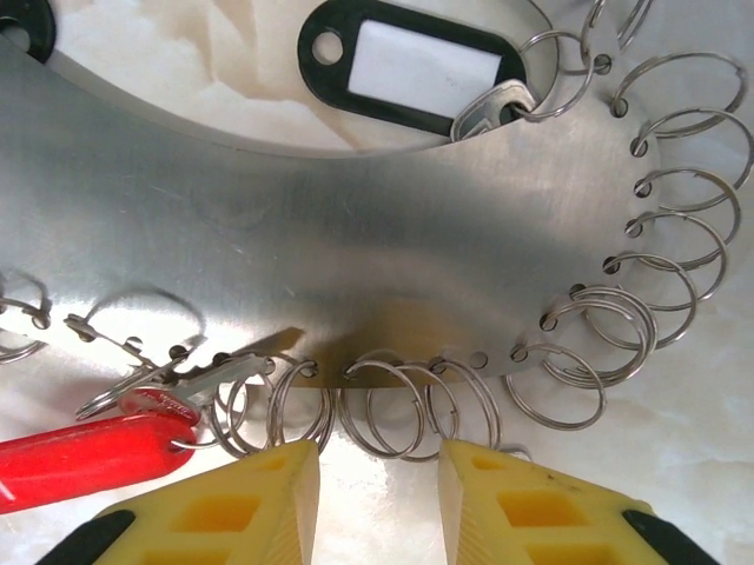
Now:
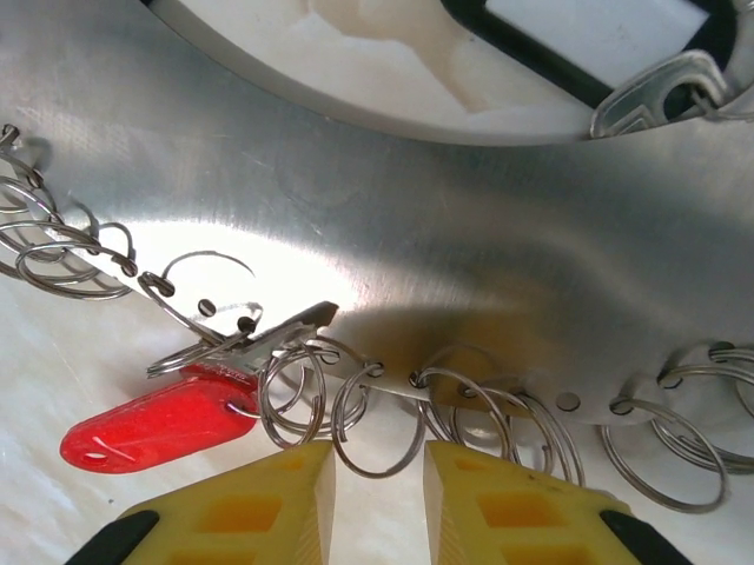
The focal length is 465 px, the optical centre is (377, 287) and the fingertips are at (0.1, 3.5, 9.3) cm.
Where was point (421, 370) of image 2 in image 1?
[349, 361]
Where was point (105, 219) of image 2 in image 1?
[13, 273]
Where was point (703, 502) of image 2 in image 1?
[587, 417]
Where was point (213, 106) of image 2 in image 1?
[125, 150]
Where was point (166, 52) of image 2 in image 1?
[71, 105]
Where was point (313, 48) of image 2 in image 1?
[222, 108]
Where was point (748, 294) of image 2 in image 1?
[585, 245]
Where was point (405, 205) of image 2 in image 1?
[315, 215]
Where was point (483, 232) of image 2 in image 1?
[383, 229]
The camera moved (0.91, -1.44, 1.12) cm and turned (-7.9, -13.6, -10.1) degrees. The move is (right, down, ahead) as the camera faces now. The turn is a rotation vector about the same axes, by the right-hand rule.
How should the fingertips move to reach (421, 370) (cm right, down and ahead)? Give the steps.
Match in image 1: (349, 361)
Lens distortion: small
Corrected for the turn = (349, 361) rotated by (7.9, 13.6, 10.1) degrees = (453, 301)
Parallax in y = 301 - 370 = -69 px
Pixels from centre = 301 - 287 = 14 px
Depth = (focal length * move down - pixels from centre * move ahead) / parallax = (465 * (-1.44) - 14 * 1.12) / (-69) = (-669.6 - 15.68) / (-69) = -685.28 / (-69) = 9.9 cm
Right of the camera = (x - centre x) * depth / focal length = (421 - 377) * 9.9 / 465 = 0.9 cm
Down from the camera = (y - centre y) * depth / focal length = (370 - 287) * 9.9 / 465 = 1.8 cm
Offset = (right, down, depth) - fingertips = (0.9, 1.8, 9.9) - (0.1, 3.5, 9.3) = (0.8, -1.7, 0.6) cm
Between the fingers? maybe
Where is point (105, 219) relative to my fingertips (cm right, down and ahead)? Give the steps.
Match in image 1: (13, 273)
Lens distortion: small
Corrected for the turn = (13, 273) rotated by (7.9, 13.6, 10.1) degrees = (172, 167)
Parallax in x = 172 - 105 = 67 px
Pixels from centre = 172 - 377 = -205 px
Depth = (focal length * move right - pixels from centre * move ahead) / parallax = (465 * 0.91 - (-205) * 1.12) / 67 = (423.15 - (-229.6)) / 67 = 652.75 / 67 = 9.7 cm
Right of the camera = (x - centre x) * depth / focal length = (105 - 377) * 9.7 / 465 = -5.7 cm
Down from the camera = (y - centre y) * depth / focal length = (219 - 287) * 9.7 / 465 = -1.4 cm
Offset = (right, down, depth) - fingertips = (-5.7, -1.4, 9.7) - (0.1, 3.5, 9.3) = (-5.8, -4.9, 0.4) cm
Between the fingers? no
